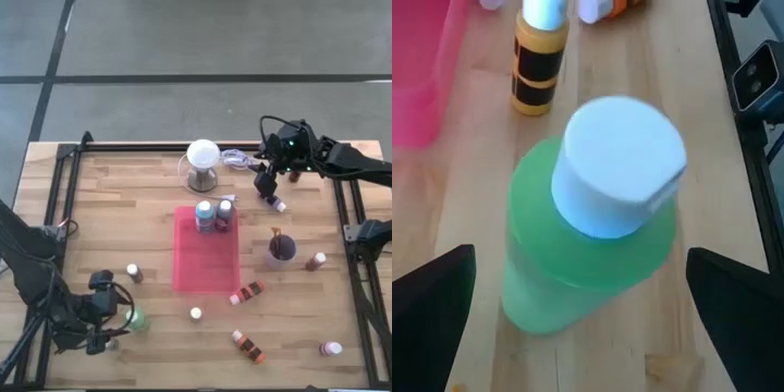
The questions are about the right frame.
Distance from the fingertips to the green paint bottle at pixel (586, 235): 24 millimetres.
